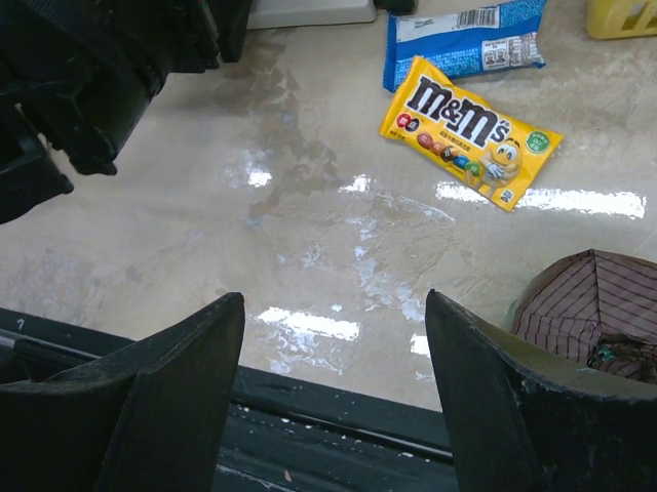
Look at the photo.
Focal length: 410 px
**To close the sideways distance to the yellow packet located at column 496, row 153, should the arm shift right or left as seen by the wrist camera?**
Right.

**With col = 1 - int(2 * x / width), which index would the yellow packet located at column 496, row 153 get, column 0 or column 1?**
Column 0.

